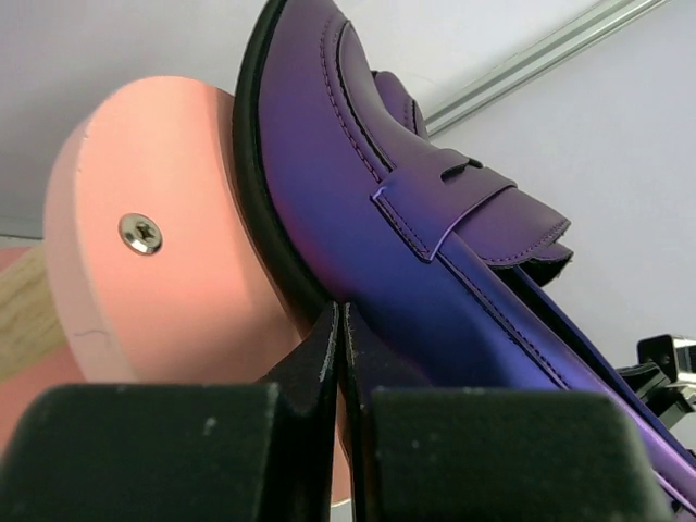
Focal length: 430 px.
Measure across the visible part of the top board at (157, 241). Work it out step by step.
Actual span: about 5.9 cm
Edges: (48, 273), (239, 218)
Span in pixels = sqrt((239 - 48)^2 + (273 - 218)^2) = 199 px
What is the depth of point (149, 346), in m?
0.107
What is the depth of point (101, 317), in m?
0.101
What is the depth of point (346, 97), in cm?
15.7
